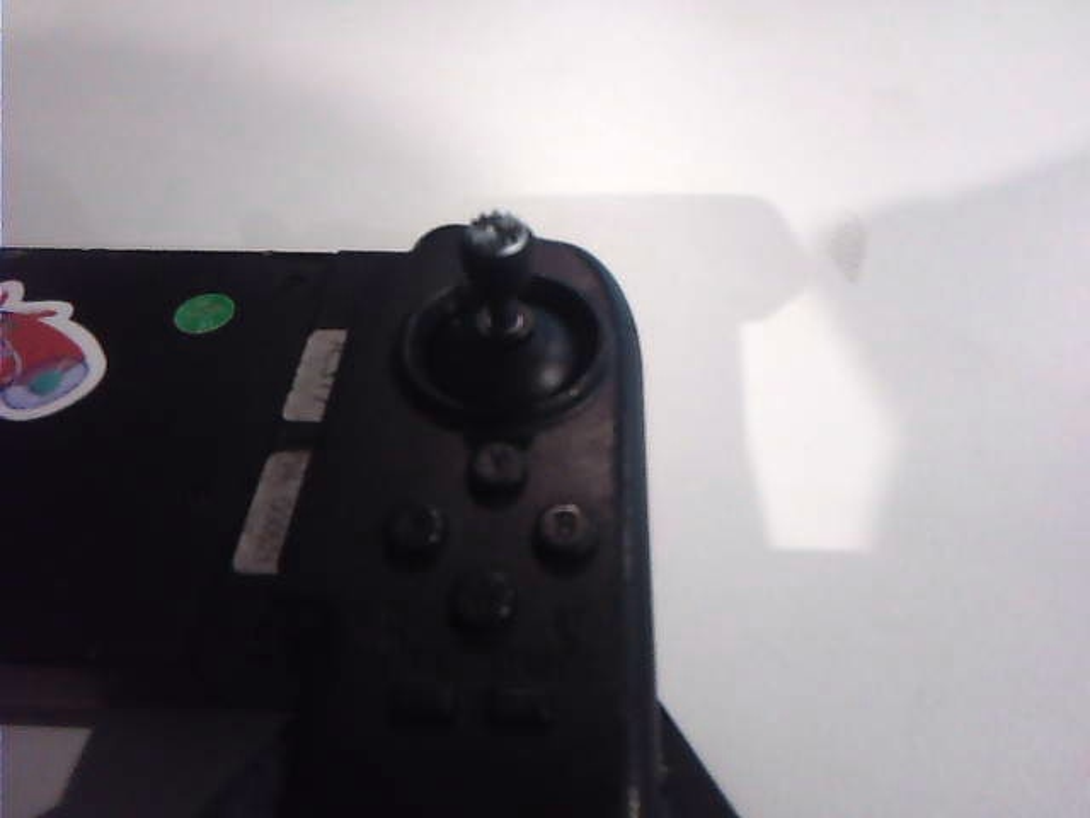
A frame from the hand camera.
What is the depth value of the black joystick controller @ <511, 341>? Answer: 10 cm
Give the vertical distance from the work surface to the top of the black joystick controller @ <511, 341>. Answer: 6 cm
